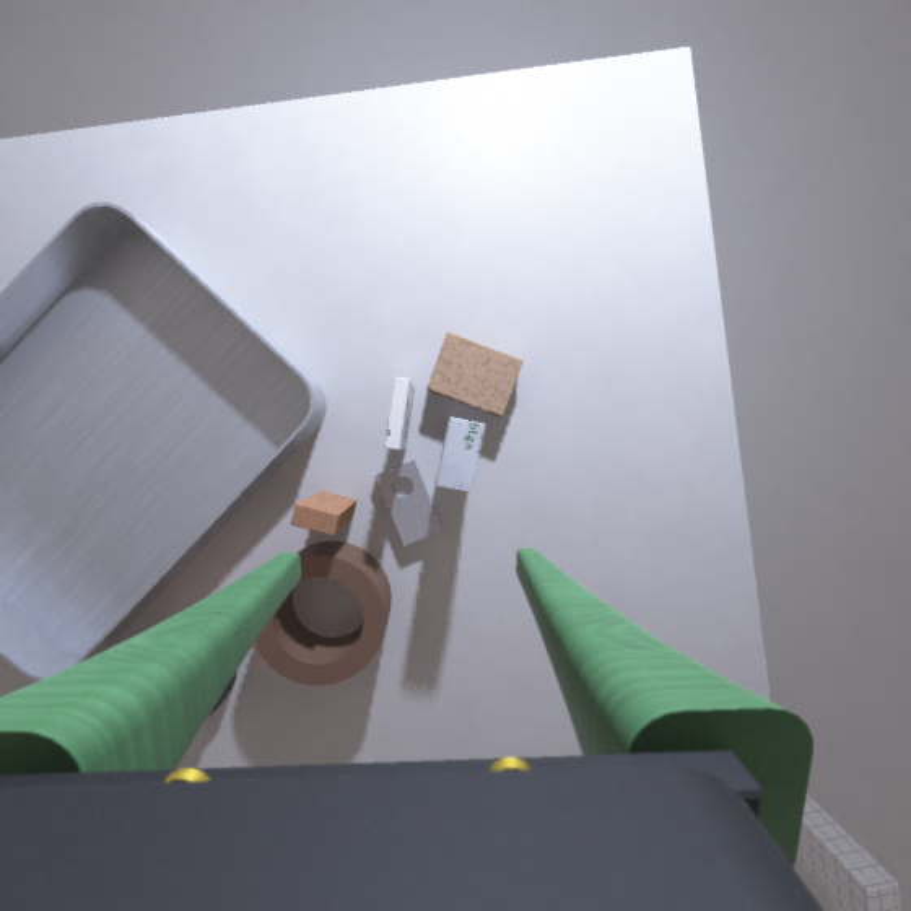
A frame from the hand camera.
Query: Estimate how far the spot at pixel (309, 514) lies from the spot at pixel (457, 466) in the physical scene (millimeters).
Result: About 122 millimetres
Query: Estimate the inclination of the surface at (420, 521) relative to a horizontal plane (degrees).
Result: About 0°
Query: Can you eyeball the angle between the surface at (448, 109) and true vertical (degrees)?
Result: About 90°
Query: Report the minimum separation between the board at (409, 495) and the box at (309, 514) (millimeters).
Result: About 26 millimetres
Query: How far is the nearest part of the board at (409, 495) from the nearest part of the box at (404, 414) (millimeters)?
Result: About 13 millimetres
